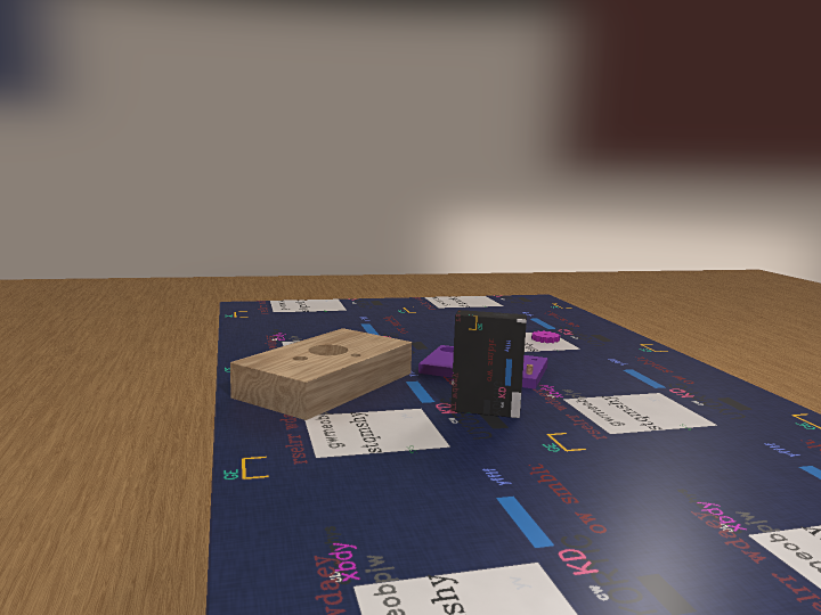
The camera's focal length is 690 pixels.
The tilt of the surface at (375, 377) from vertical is 0°.
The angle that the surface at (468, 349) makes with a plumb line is 0°.
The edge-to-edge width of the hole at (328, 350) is 5.0 cm.
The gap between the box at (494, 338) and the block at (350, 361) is 10.5 cm.
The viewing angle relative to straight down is 78°.
